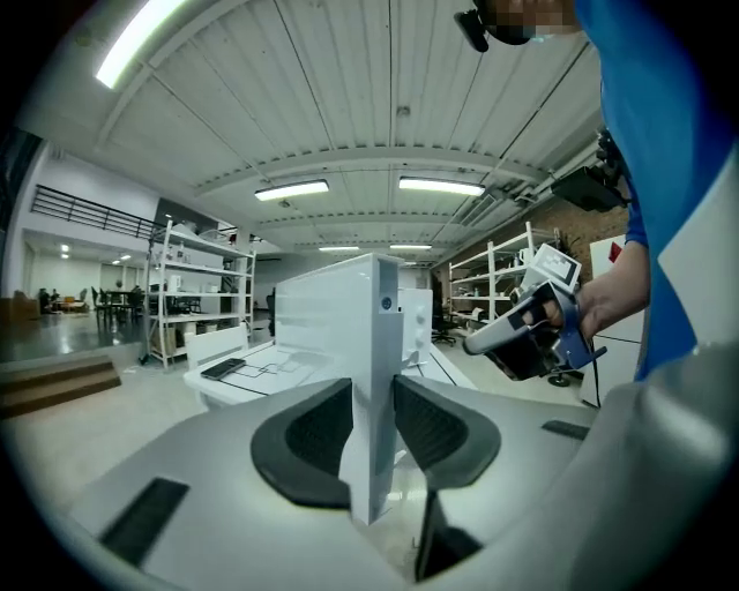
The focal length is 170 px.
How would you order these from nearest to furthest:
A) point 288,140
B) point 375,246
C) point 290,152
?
point 288,140 → point 290,152 → point 375,246

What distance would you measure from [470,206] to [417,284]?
8.082ft

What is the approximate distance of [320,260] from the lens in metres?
4.857

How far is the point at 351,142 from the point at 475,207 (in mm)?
2424

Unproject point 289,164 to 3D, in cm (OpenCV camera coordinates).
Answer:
(-111.7, -176.0, 193.0)

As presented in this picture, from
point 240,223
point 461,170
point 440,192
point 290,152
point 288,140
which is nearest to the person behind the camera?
point 288,140

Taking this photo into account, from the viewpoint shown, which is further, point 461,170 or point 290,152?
point 461,170

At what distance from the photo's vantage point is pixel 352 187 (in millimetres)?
2755

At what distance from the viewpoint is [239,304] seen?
10.806ft

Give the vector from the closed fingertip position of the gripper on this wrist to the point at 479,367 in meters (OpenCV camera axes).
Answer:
(1.621, 1.063, 2.164)

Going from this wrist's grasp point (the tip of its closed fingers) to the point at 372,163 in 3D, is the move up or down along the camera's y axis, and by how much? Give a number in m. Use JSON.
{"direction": "up", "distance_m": 1.744}

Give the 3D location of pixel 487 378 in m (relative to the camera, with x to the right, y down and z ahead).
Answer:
(1.529, 1.112, 1.921)

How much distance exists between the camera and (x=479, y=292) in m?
3.825

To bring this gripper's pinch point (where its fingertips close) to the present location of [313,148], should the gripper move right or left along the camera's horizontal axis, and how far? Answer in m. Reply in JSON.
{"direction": "left", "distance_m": 0.763}

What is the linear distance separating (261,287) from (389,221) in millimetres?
4193

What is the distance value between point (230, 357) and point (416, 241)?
4848 mm

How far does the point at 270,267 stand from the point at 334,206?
290.6 centimetres

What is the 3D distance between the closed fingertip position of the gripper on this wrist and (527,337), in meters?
0.198

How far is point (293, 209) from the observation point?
10.096ft

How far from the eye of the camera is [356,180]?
2.567 meters

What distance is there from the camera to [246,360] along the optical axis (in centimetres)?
51.5

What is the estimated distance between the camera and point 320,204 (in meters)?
3.287

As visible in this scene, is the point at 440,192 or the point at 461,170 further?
the point at 440,192

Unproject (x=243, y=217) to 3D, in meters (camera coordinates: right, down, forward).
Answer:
(-2.942, -1.749, 3.298)

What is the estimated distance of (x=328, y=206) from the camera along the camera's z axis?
336.7cm

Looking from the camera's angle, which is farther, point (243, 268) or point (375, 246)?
point (375, 246)

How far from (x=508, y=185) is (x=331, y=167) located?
9.395ft
